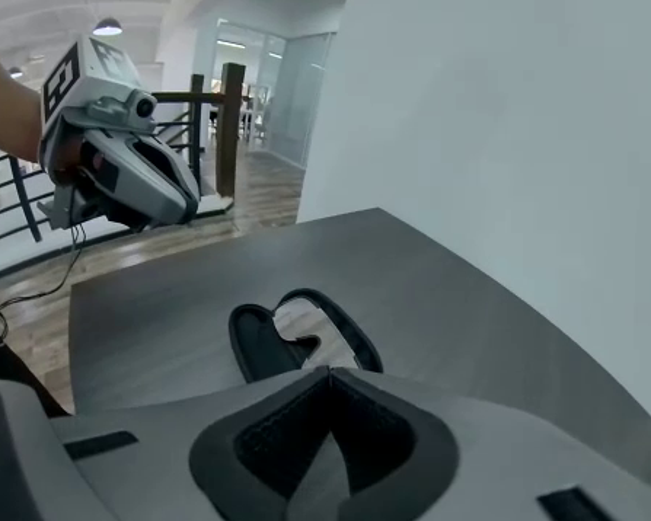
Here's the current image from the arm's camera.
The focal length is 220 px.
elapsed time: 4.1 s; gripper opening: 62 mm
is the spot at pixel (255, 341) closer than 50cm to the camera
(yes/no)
yes
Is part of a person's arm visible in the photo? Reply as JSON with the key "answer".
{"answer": "yes"}
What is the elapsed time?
4.1 s
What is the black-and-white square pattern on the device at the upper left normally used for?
Visual tracking by a camera
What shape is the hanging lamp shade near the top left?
Like a dome
